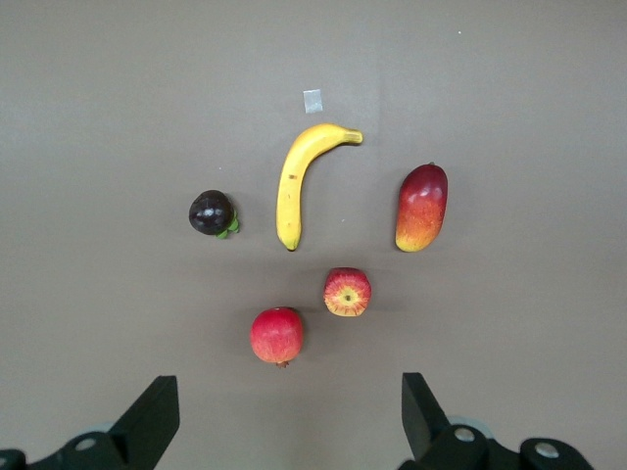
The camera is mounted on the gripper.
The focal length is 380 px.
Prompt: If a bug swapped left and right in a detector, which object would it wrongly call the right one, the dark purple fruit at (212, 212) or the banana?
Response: the dark purple fruit

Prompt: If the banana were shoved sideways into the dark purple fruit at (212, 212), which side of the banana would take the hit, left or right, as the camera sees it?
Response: left

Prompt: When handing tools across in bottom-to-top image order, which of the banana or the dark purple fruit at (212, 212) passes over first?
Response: the dark purple fruit

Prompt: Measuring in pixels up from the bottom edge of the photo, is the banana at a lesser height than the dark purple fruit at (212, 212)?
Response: no

